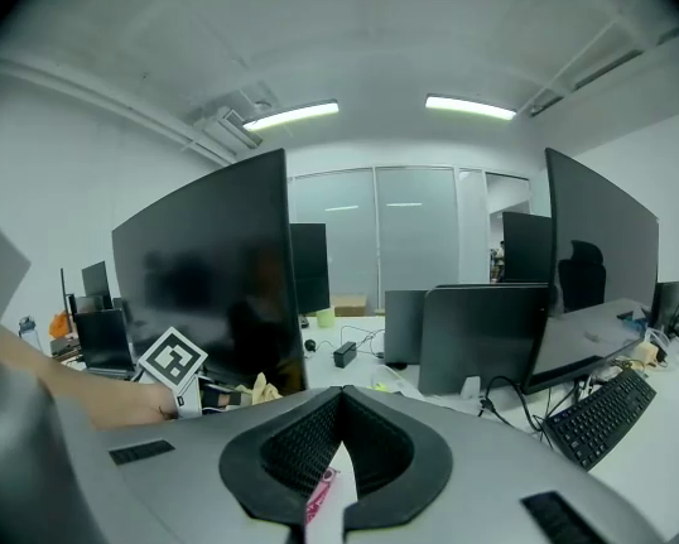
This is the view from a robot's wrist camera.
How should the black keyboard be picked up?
By its edges, minding nearby cables.
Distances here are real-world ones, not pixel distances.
Work out how far point [357, 169] is from point [376, 150].
0.40 metres.
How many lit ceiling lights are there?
There are two lit ceiling lights.
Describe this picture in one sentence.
A gripper points at a white office desk crowded with dark screens, cables and a keyboard, with a person's arm reaching in from the left.
what's the real distance point [263, 287] to the monitor near [207, 275]
0.11 metres.
Estimate depth: point [376, 150].
2.55 metres.
